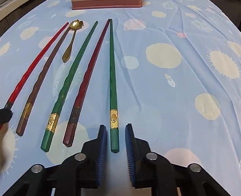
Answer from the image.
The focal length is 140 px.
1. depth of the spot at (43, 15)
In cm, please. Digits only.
30.8
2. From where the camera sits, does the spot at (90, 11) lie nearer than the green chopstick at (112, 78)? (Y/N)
N
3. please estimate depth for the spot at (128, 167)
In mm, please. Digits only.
109
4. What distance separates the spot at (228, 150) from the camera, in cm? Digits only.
10.8
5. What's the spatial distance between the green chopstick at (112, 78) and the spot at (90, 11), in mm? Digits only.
227
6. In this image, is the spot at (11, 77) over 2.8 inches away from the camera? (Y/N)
Y
